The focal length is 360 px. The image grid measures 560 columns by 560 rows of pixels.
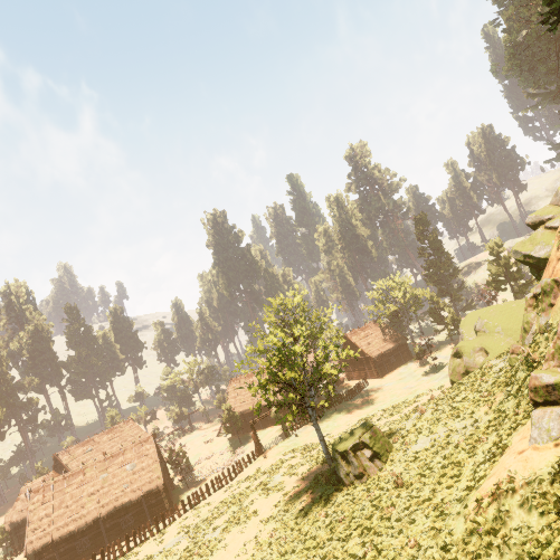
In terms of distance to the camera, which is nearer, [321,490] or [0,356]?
[321,490]

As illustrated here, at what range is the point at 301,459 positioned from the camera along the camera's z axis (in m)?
32.0

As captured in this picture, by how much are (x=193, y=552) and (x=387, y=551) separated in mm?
17485

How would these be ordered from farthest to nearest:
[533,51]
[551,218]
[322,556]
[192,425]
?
[192,425], [533,51], [551,218], [322,556]

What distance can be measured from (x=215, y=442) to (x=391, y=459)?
4414cm

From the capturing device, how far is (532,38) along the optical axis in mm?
54930

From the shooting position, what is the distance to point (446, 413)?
68.1 ft

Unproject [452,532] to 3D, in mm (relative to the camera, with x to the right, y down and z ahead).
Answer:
(5670, 8221, 11410)

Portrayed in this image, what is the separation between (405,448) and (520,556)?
1206 cm

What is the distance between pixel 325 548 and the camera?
1610 cm

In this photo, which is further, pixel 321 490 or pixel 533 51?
pixel 533 51

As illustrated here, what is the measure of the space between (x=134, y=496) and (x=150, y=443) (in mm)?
5747

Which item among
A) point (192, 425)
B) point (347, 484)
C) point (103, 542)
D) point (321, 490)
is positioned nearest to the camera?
point (347, 484)

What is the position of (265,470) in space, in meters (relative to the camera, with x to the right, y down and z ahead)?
(-1.13, 17.57, 33.67)

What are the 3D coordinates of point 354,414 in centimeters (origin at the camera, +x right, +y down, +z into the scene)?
(850, 1478, 3927)

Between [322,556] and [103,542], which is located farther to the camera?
[103,542]

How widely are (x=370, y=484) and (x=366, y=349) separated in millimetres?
37798

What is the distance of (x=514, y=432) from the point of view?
1315cm

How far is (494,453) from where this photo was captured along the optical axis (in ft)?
43.0

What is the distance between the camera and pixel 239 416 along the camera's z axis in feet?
176

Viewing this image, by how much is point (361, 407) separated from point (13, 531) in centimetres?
4216

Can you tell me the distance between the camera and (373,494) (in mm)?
17822

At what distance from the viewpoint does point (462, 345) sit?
94.4 feet
